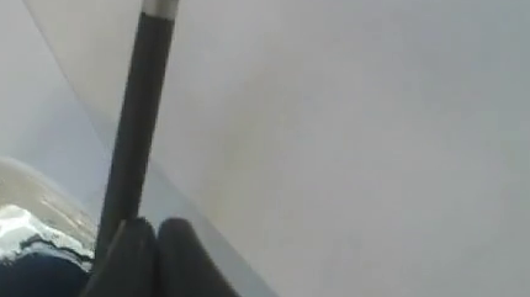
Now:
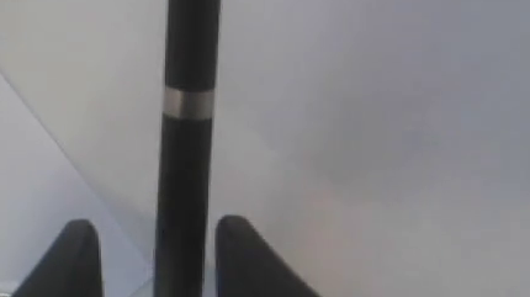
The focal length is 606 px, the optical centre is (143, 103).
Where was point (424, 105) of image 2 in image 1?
[331, 49]
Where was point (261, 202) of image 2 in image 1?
[209, 117]
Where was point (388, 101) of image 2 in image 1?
[308, 45]
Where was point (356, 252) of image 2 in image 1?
[269, 157]
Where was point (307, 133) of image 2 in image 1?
[250, 65]
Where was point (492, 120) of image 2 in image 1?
[373, 63]
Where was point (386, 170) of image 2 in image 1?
[299, 96]
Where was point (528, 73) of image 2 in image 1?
[400, 31]
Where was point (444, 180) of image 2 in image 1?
[336, 105]
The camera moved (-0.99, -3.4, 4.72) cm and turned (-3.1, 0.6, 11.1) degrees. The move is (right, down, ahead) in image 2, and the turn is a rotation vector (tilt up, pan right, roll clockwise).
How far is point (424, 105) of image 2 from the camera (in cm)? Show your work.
Match in image 1: (331, 49)
Lens distortion: small
Without the rotation = (331, 49) rotated by (3.1, -0.6, -11.1) degrees = (308, -19)
Disparity in y = -19 - 105 = -124 px
Pixels from centre = -19 - 103 = -122 px
Depth = (focal length · move down - pixels from centre · move ahead) / disparity = (606 · (-3.4) - (-122) · 4.72) / (-124) = (-2060.4 - (-575.84)) / (-124) = -1484.56 / (-124) = 12.0 cm
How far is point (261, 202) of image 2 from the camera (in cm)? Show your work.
Match in image 1: (209, 117)
Lens distortion: small
Without the rotation = (209, 117) rotated by (3.1, -0.6, -11.1) degrees = (201, 72)
Disparity in y = 72 - 202 = -130 px
Pixels from centre = 72 - 103 = -31 px
Depth = (focal length · move down - pixels from centre · move ahead) / disparity = (606 · (-3.4) - (-31) · 4.72) / (-130) = (-2060.4 - (-146.32)) / (-130) = -1914.08 / (-130) = 14.7 cm
